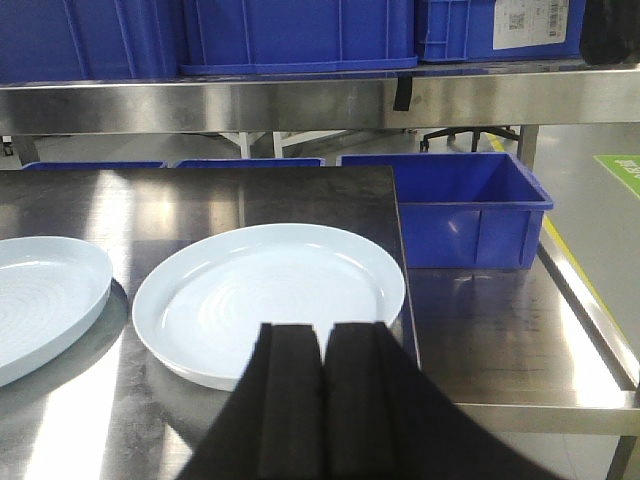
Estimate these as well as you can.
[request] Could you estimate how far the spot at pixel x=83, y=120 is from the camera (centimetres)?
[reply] Approx. 62.2 centimetres.
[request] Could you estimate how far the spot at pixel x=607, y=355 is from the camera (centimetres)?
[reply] Approx. 85.0 centimetres.
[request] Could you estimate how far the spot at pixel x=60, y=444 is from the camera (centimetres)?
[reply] Approx. 25.5 centimetres.
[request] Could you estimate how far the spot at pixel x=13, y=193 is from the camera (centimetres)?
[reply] Approx. 57.6 centimetres.
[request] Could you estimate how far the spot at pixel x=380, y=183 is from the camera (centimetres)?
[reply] Approx. 54.8 centimetres.
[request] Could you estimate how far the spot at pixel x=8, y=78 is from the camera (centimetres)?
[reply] Approx. 68.2 centimetres.
